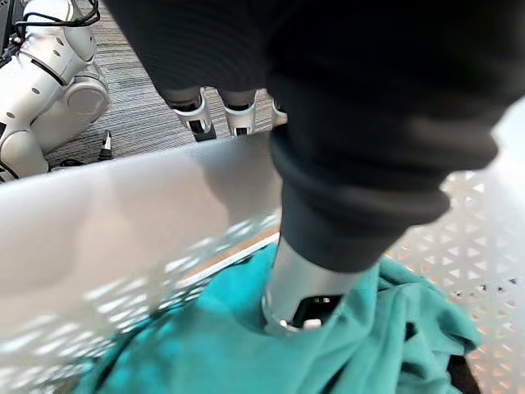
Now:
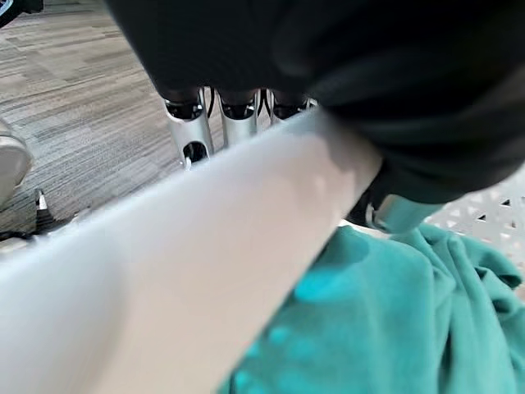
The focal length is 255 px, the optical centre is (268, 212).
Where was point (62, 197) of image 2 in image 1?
[125, 143]
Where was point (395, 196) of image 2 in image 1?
moved
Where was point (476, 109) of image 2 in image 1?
moved
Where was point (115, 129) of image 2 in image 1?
hidden
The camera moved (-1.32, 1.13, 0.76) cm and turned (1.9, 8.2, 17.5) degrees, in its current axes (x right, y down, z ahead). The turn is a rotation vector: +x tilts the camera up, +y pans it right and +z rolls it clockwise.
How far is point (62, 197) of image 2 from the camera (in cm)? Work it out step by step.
Same point in image 1: (125, 143)
Lens distortion: small
Corrected for the turn = (125, 143) rotated by (-1.9, -8.2, -17.5) degrees = (59, 202)
Parallax in y = 202 - 197 = 5 px, too small to triangulate
Depth ≈ 65.3 cm
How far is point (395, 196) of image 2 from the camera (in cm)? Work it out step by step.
Same point in image 1: it moved, so can't triangulate
Depth ≈ 7.5 cm
